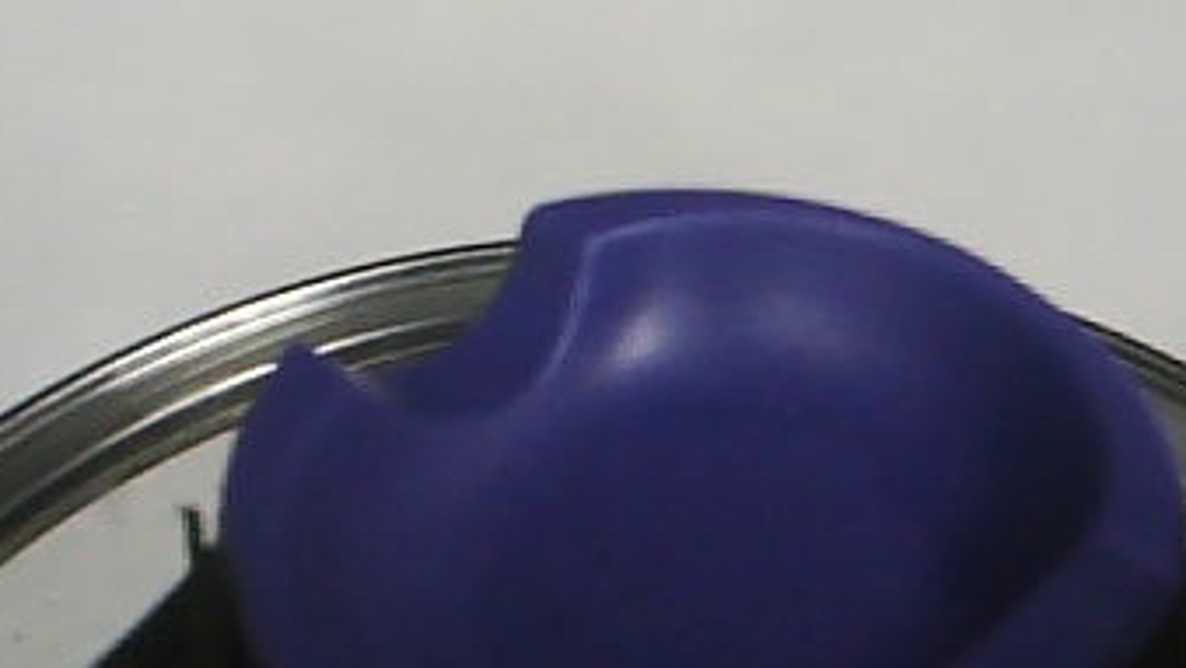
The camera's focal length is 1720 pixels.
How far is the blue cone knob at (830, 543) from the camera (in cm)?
10.6
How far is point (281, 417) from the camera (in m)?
0.115
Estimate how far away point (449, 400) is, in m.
0.124
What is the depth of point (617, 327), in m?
0.129
